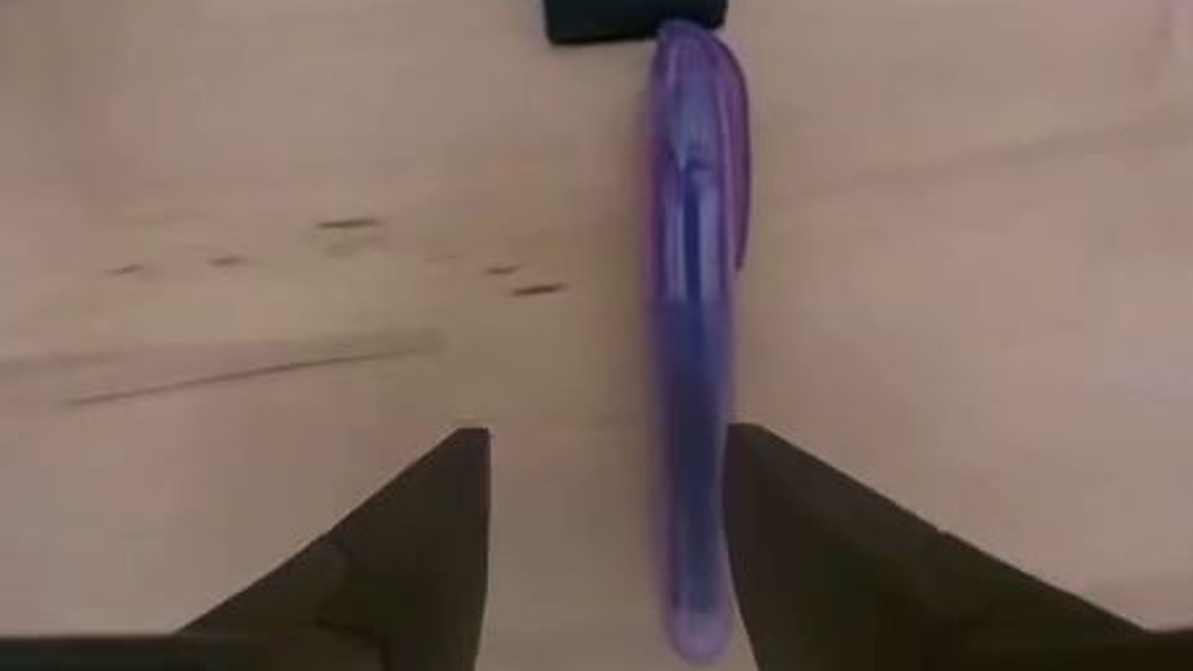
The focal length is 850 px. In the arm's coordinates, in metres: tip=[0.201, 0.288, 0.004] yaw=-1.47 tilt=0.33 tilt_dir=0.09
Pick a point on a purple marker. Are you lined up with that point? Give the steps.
Purple marker: at (695, 312)
Where the gripper would land: (604, 438)
Gap right in the image ≈ 0.012 m
Gap up in the image ≈ 0.019 m
Image right, in the arm's axes = (cos(yaw), sin(yaw)) = (cos(-1.47), sin(-1.47)) = (0.101, -0.995)
Image up, in the arm's axes = (-sin(yaw), cos(yaw)) = (0.995, 0.101)
Move = gap right × image right + gap up × image up = 0.012 × (0.101, -0.995) + 0.019 × (0.995, 0.101) = (0.020, -0.010) m
Target = tip + move = (0.201, 0.288) + (0.020, -0.010) = (0.221, 0.278) m
Length of the move = √(0.020² + (-0.010)²) = 0.022 m
Lined up (within 0.02 m)? 0.022 ≥ 0.02, so no
